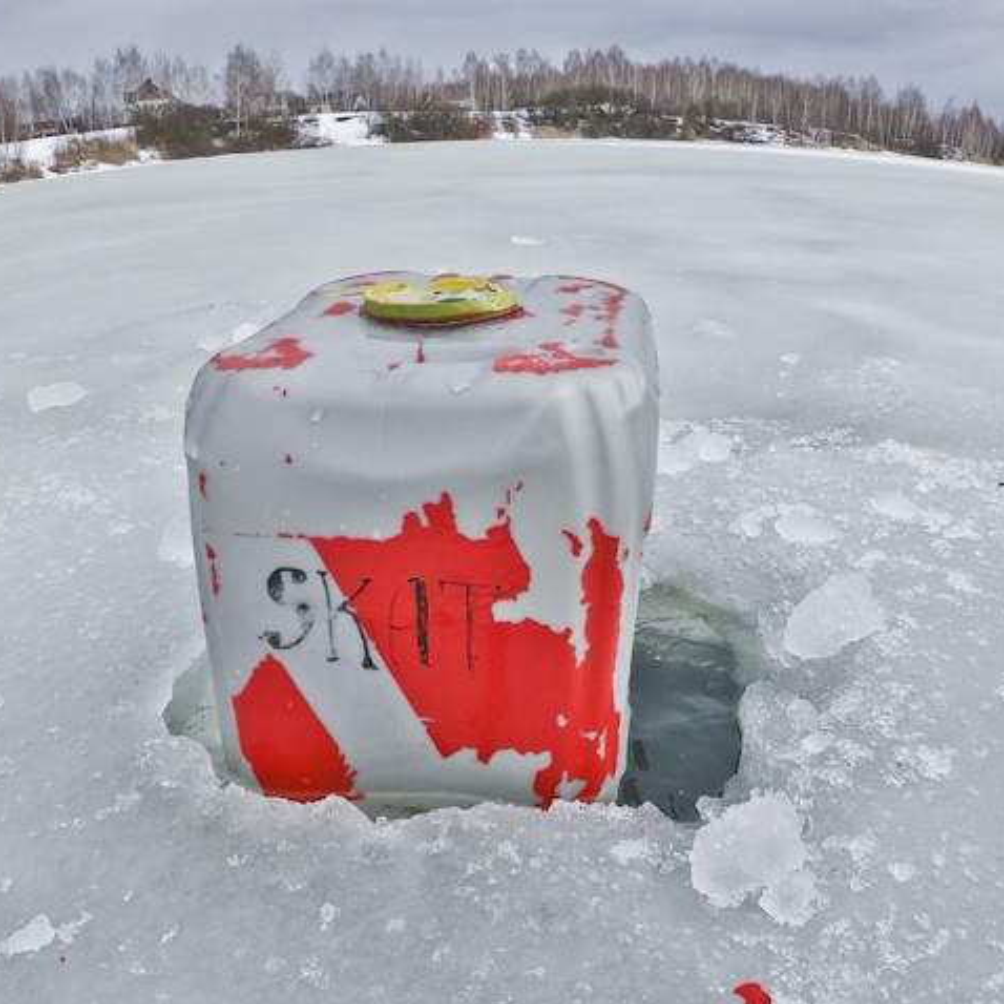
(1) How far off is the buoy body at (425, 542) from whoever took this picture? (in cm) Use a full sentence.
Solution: The buoy body at (425, 542) sits 65.2 cm from the camera.
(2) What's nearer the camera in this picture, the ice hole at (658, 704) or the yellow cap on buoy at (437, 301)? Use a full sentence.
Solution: In this photo, of the ice hole at (658, 704) and the yellow cap on buoy at (437, 301), the one closer to the camera is the yellow cap on buoy.
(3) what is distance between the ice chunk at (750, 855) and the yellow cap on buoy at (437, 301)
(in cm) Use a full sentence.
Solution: The Euclidean distance from the ice chunk at (750, 855) to the yellow cap on buoy at (437, 301) measures 37.7 cm.
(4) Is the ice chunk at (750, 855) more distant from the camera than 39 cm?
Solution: yes
